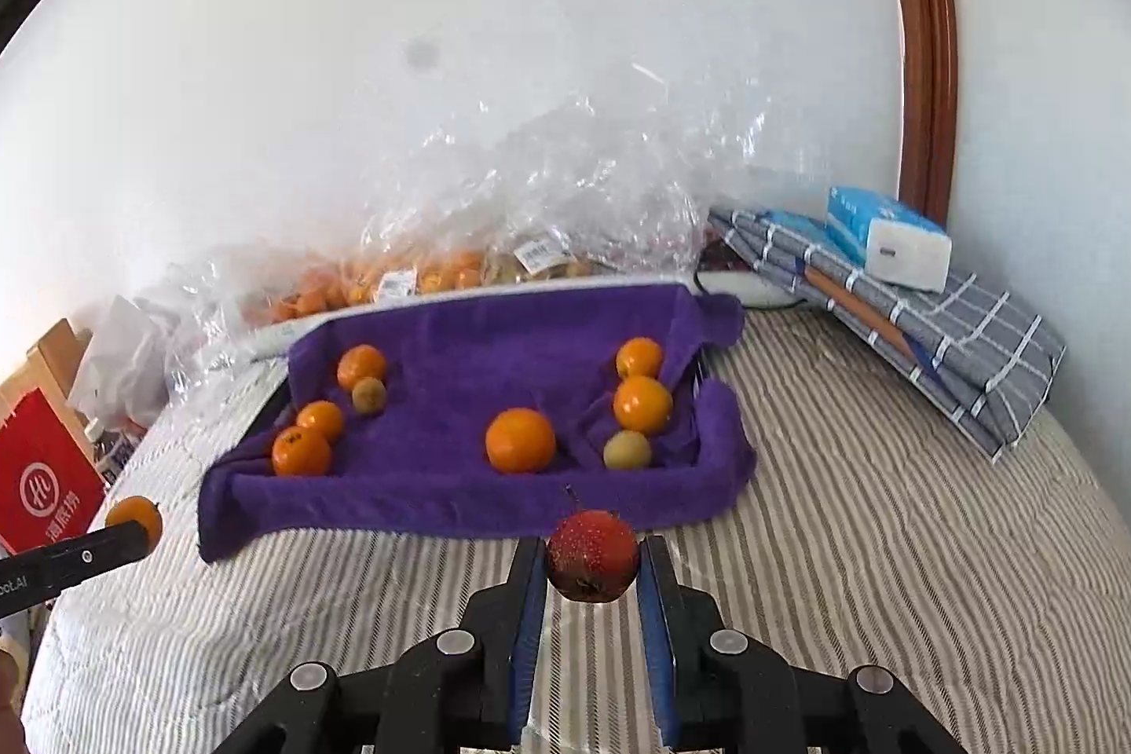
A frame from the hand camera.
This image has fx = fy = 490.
### Would the red fruit @ (592, 550) take up less of the picture if it were relocated to the big orange @ (518, 436)'s position?
yes

### If something moved straight from the lens to each object at the same pace, which trip, to the red fruit @ (592, 550) or the big orange @ (518, 436), would be slower?
the big orange

### Which of the red fruit @ (592, 550) or the big orange @ (518, 436) survives longer if the picture is cropped upward from its bottom?
the big orange

